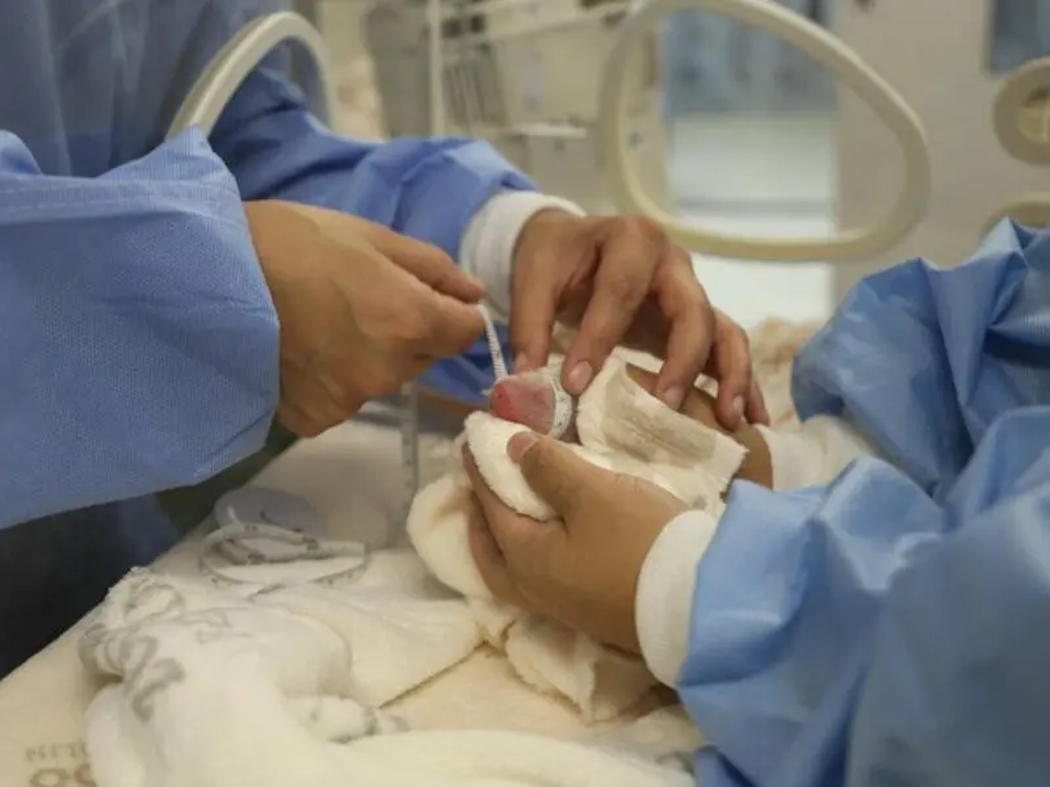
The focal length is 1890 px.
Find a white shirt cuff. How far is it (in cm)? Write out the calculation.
Location: (671, 593)
Edges: (656, 678), (687, 512)
Apparent size = √((687 - 656)² + (678 - 512)²) = 169 px
True size ≈ 9.5 cm
Distance = focal length × true size / apparent size = 1890 × 9.5 / 169 = 106.2 cm
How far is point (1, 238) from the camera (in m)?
1.088
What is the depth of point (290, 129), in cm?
156.9
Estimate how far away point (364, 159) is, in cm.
153.5
